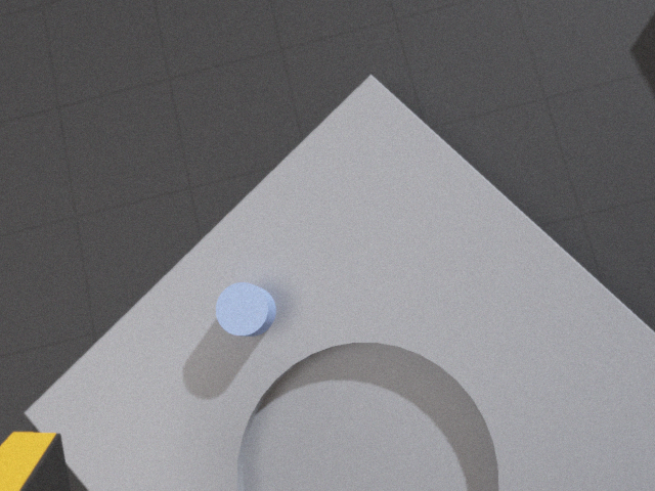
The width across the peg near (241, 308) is 1.1 cm.
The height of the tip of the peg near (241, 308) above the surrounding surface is 0.8 cm.
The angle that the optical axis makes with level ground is 78 deg.
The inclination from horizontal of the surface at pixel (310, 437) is 0 deg.
